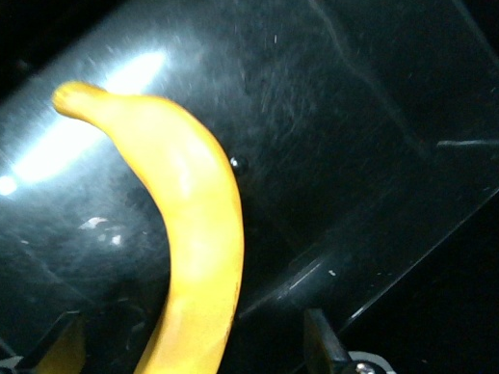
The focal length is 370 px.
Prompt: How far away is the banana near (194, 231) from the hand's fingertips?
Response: 4.1 cm in a straight line.

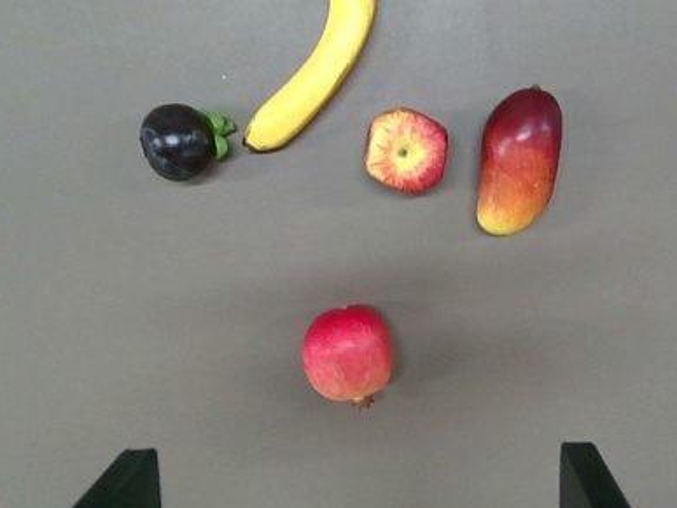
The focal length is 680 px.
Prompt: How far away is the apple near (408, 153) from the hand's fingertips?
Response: 37.1 cm in a straight line.

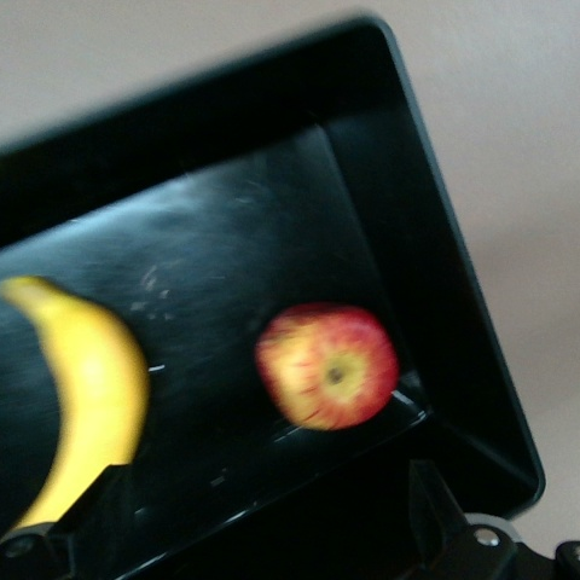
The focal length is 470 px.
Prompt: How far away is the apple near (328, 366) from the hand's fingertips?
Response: 8.0 cm in a straight line.

